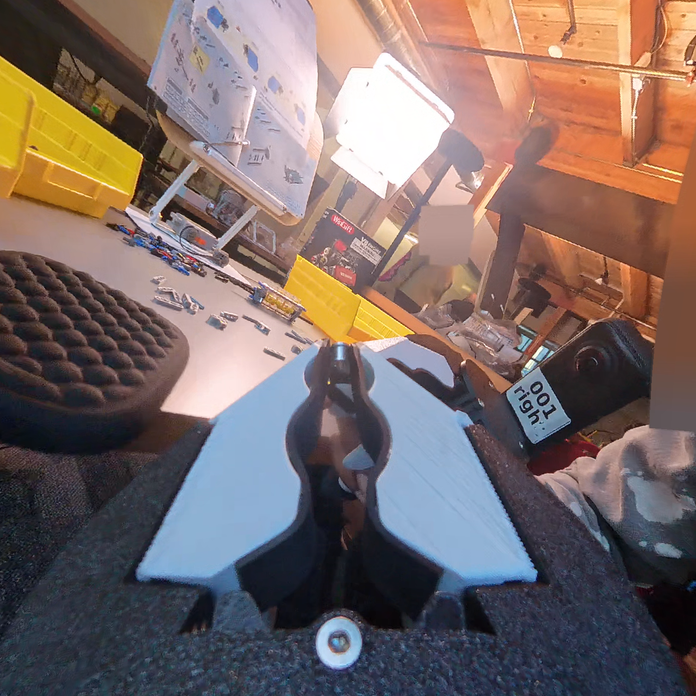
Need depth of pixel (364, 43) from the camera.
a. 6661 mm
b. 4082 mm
b
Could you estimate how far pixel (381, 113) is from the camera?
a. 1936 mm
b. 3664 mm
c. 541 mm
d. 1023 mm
d
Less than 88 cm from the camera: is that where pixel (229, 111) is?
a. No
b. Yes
b
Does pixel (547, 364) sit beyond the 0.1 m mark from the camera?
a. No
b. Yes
b
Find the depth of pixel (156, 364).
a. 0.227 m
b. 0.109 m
a
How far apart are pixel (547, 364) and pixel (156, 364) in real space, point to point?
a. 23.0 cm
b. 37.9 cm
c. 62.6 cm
a
